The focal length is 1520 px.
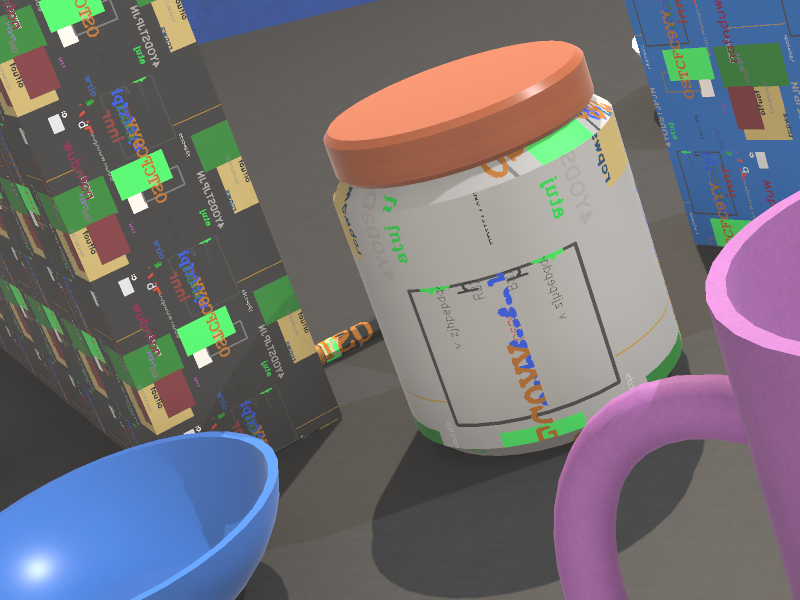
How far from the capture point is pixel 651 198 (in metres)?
0.621

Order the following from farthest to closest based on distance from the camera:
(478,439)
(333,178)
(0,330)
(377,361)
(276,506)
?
1. (333,178)
2. (0,330)
3. (377,361)
4. (478,439)
5. (276,506)

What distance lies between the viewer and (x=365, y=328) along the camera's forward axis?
573mm

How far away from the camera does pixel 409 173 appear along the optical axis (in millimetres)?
418

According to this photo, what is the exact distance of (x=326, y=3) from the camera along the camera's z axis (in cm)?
431.2

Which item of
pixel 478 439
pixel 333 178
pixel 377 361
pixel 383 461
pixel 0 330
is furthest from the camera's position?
pixel 333 178

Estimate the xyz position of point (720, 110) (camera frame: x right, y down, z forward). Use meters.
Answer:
(0.108, -0.064, 0.514)

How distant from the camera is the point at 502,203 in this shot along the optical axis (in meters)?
0.414

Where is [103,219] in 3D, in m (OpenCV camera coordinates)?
(-0.092, -0.025, 0.470)

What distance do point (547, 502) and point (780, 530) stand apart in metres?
0.199

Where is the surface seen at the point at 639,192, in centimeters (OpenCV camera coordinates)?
(10.0, -4.5, 63.3)

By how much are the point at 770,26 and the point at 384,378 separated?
0.583 ft

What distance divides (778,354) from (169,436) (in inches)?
12.71

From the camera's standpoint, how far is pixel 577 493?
0.238 meters

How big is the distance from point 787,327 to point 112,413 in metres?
0.347

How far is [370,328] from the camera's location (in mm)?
574

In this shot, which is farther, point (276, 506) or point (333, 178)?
point (333, 178)

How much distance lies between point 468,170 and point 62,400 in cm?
28.3

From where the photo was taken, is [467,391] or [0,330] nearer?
[467,391]

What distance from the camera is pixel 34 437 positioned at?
605mm

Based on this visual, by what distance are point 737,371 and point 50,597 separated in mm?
292

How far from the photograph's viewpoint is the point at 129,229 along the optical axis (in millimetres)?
474

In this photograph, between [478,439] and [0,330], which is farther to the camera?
[0,330]
